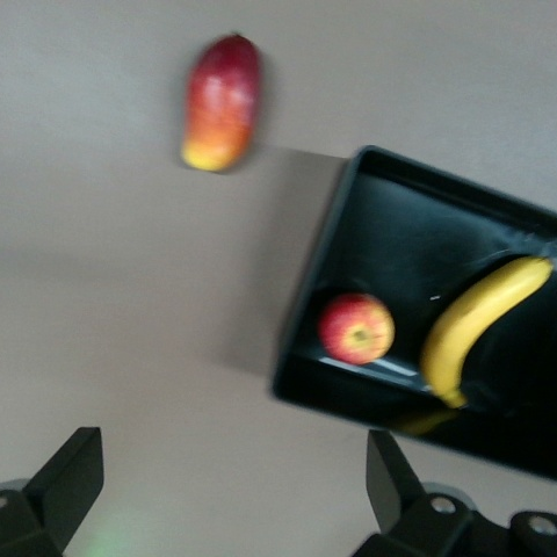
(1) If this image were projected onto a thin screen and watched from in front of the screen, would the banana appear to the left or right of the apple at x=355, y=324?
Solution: right
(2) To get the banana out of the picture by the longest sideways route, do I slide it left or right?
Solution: left
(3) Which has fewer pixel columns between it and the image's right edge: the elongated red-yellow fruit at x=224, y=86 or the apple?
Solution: the apple
